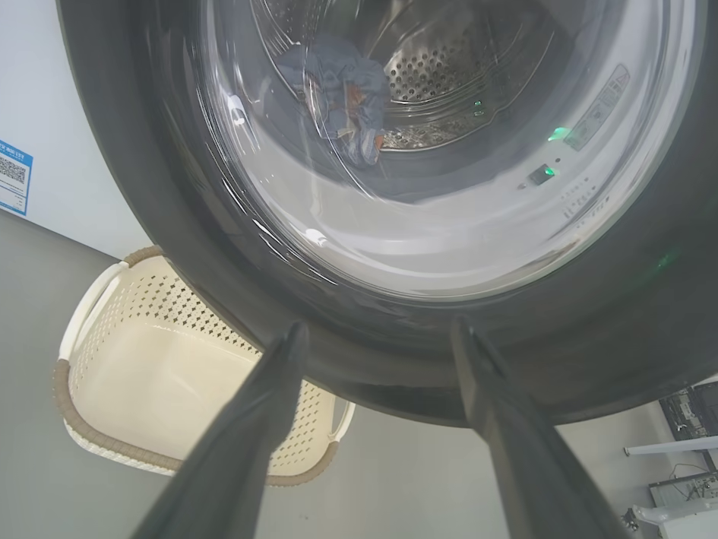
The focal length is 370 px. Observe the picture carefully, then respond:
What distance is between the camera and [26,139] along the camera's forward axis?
0.354 metres

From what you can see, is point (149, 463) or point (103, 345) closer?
point (149, 463)

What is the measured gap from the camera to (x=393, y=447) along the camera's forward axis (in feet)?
2.088

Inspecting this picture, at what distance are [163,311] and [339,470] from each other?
0.338 meters

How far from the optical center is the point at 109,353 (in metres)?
0.450

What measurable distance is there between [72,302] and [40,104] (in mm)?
233

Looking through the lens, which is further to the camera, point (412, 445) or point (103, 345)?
point (412, 445)

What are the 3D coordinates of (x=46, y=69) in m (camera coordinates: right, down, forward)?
(-0.251, -0.161, 0.301)

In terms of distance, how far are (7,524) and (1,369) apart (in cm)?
14.4

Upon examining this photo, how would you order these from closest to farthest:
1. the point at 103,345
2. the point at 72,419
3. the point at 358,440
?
the point at 72,419
the point at 103,345
the point at 358,440

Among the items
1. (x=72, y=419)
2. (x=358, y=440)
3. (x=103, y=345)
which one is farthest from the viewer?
(x=358, y=440)

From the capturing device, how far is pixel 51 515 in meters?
0.357

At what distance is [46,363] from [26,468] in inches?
4.11

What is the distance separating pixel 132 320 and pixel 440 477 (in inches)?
22.24

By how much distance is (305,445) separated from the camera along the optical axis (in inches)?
17.80

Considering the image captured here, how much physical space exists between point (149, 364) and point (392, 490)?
411 mm

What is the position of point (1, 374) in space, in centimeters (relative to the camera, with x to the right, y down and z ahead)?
(-35.9, 10.6, 38.5)

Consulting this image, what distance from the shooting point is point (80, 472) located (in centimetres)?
38.7

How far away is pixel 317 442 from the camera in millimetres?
445

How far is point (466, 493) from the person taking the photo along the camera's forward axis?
0.683m

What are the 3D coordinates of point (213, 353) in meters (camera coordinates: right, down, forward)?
(-0.202, 0.118, 0.536)

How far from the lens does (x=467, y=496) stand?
0.682 meters
